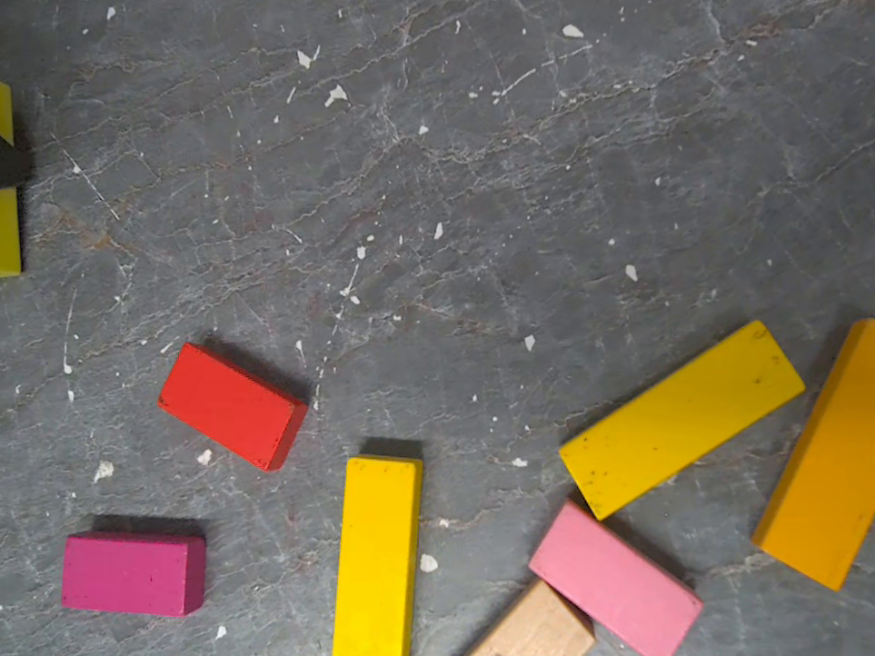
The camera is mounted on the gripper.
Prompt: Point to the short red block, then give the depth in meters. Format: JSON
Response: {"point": [232, 407], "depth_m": 0.264}

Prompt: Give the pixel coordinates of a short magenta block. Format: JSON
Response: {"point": [132, 574]}

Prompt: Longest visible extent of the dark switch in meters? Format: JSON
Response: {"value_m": null}

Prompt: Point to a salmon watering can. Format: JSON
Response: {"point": null}

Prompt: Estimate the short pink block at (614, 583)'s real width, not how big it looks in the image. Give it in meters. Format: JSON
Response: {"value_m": 0.030}

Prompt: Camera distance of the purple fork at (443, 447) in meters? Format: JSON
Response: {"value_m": null}

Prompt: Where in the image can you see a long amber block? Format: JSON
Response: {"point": [849, 454]}

